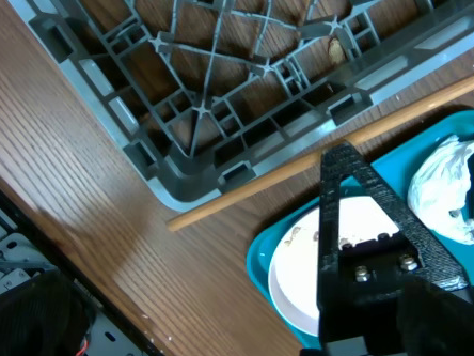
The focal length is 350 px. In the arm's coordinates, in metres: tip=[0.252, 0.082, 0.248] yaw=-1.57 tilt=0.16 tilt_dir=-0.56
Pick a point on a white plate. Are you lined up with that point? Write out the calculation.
White plate: at (365, 220)
Going straight down, the gripper lands at: (212, 120)
Gap right in the picture ≈ 0.166 m
Gap up in the picture ≈ -0.111 m
Picture right, in the arm's axes = (cos(yaw), sin(yaw)) = (cos(-1.57), sin(-1.57)) = (0.001, -1.000)
Picture up, in the arm's axes = (-sin(yaw), cos(yaw)) = (1.000, 0.001)
Move = gap right * picture right + gap up * picture up = 0.166 * (0.001, -1.000) + (-0.111) * (1.000, 0.001) = (-0.111, -0.166) m
Goal = tip + move = (0.252, 0.082) + (-0.111, -0.166) = (0.141, -0.084) m
Distance to move = sqrt((-0.111)^2 + (-0.166)^2) = 0.200 m
Lined up (within 0.02 m)? 0.200 >= 0.02, so no
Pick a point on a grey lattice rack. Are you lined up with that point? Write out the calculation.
Grey lattice rack: at (189, 172)
Going straight down, the gripper lands at: (212, 120)
Gap right in the picture ≈ -0.020 m
Gap up in the picture ≈ -0.039 m
Picture right, in the arm's axes = (cos(yaw), sin(yaw)) = (cos(-1.57), sin(-1.57)) = (0.001, -1.000)
Picture up, in the arm's axes = (-sin(yaw), cos(yaw)) = (1.000, 0.001)
Move = gap right * picture right + gap up * picture up = -0.020 * (0.001, -1.000) + (-0.039) * (1.000, 0.001) = (-0.039, 0.020) m
Goal = tip + move = (0.252, 0.082) + (-0.039, 0.020) = (0.213, 0.102) m
Distance to move = sqrt((-0.039)^2 + 0.020^2) = 0.044 m
Lined up (within 0.02 m)? 0.044 >= 0.02, so no
